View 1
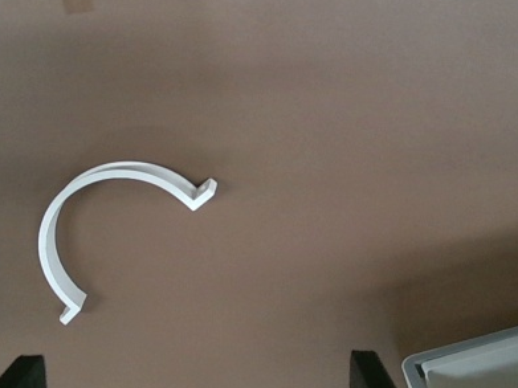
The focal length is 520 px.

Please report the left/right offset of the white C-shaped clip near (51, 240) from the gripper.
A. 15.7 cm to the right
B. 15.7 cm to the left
B. 15.7 cm to the left

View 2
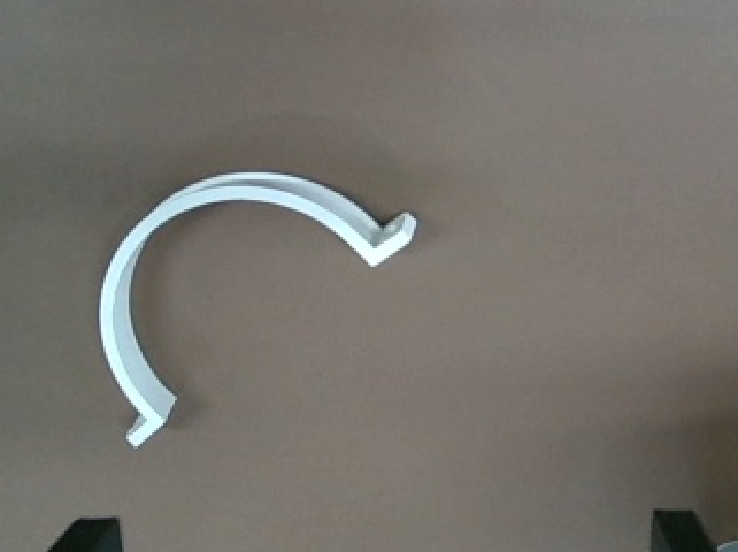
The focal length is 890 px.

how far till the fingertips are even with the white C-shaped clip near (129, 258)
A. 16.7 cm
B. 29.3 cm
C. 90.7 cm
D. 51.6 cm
B. 29.3 cm

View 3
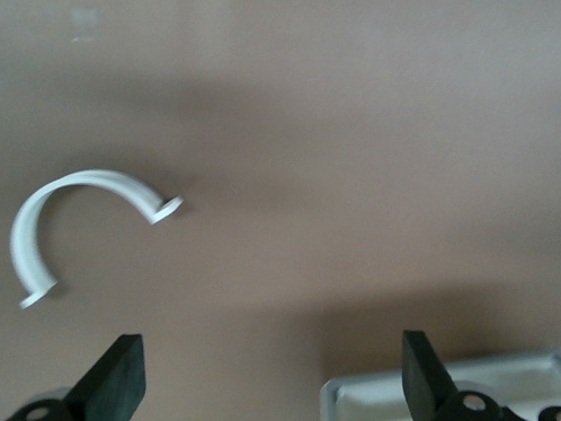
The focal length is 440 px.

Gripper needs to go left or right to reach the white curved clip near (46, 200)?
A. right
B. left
B. left

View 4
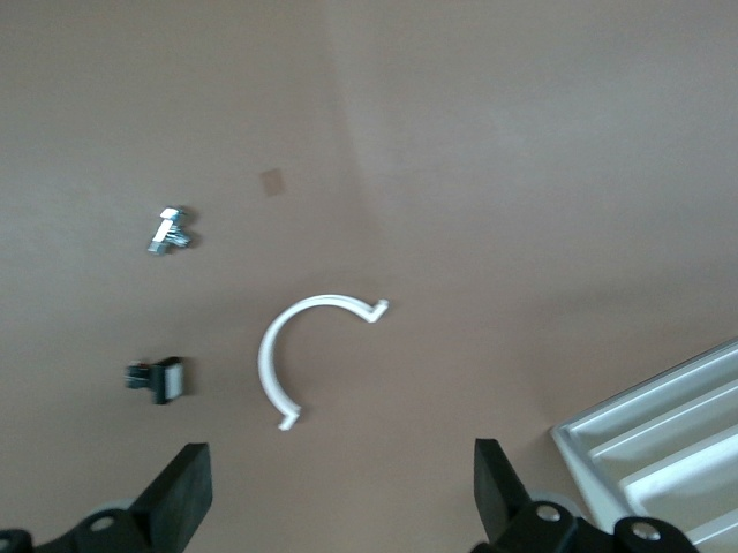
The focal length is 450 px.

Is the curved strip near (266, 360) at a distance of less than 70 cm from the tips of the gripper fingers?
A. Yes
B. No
A. Yes

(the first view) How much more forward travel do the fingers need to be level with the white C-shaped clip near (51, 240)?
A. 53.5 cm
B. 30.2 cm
B. 30.2 cm

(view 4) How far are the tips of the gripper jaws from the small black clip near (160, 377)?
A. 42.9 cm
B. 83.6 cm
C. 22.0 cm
A. 42.9 cm

